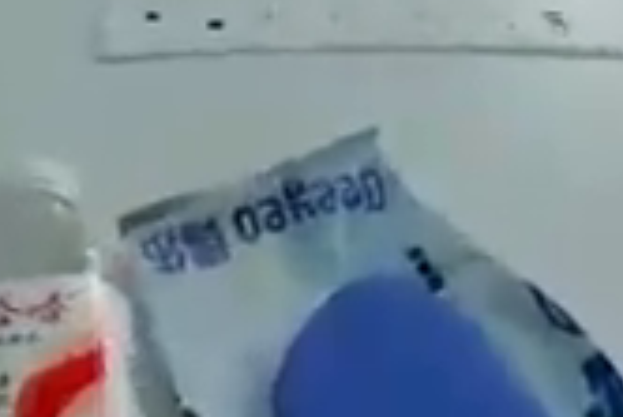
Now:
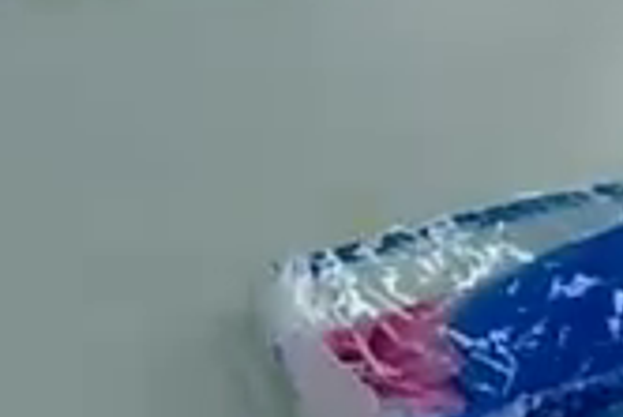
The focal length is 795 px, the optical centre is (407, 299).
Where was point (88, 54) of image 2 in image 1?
[546, 92]
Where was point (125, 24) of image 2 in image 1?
[556, 80]
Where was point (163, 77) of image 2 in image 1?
[586, 105]
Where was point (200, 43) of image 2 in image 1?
[595, 91]
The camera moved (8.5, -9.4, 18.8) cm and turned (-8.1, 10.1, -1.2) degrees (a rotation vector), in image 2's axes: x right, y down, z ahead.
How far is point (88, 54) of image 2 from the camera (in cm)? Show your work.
In image 1: (546, 92)
Lens distortion: too large to triangulate
Estimated depth ≈ 18.1 cm
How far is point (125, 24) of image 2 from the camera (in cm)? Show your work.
In image 1: (556, 80)
Lens distortion: too large to triangulate
Estimated depth ≈ 19.1 cm
